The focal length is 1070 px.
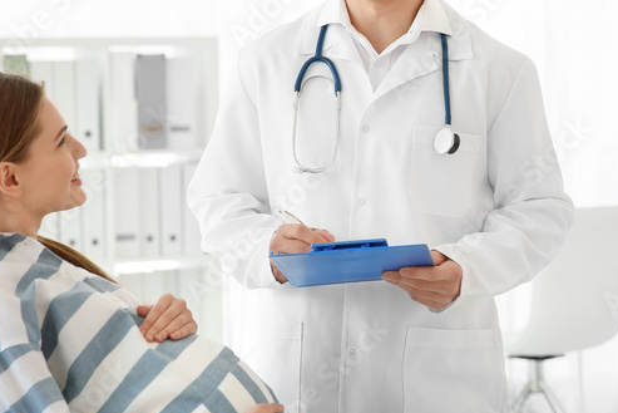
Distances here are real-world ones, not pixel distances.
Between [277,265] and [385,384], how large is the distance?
32 centimetres

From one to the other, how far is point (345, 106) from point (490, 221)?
0.32 meters

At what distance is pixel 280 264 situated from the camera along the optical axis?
158cm

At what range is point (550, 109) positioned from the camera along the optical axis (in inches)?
163

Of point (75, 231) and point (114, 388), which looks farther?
point (75, 231)

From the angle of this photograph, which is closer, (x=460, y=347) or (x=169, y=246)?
(x=460, y=347)

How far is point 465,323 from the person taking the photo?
5.95ft

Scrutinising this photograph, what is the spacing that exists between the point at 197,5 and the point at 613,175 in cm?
177

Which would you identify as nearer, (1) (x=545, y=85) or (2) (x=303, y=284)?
(2) (x=303, y=284)

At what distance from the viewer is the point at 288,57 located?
192 centimetres

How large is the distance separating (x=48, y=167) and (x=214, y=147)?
1.26ft

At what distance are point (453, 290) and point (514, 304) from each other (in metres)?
2.61

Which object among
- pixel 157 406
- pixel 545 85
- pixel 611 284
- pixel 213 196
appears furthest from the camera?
pixel 545 85

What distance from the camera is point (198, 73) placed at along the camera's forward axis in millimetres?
3407

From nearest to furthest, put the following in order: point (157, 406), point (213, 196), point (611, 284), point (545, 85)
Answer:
point (157, 406)
point (213, 196)
point (611, 284)
point (545, 85)

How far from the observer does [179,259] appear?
11.3ft

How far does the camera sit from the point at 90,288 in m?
1.66

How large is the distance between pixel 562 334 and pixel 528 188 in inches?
61.2

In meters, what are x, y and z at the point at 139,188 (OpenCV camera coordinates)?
(-0.53, -0.05, 3.39)

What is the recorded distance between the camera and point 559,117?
4.16 meters

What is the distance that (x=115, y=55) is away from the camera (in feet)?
11.0

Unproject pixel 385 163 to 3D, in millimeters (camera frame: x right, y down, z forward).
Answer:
(132, -73, 1828)

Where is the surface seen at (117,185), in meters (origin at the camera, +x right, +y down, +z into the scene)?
(-0.60, -0.07, 3.37)
